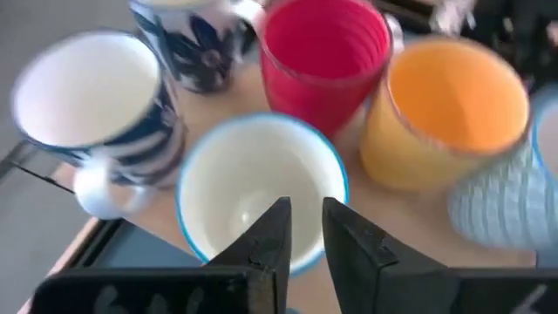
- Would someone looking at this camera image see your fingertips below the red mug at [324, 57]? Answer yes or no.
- yes
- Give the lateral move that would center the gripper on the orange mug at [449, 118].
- 0.122 m to the right
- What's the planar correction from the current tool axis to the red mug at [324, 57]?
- 0.026 m to the right and 0.056 m up
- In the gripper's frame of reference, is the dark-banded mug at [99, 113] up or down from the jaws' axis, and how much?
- 0.026 m up
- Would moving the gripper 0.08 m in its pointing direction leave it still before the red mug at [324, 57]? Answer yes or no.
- yes
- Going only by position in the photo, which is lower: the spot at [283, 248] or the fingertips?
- the spot at [283, 248]
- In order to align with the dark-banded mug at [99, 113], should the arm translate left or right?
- left
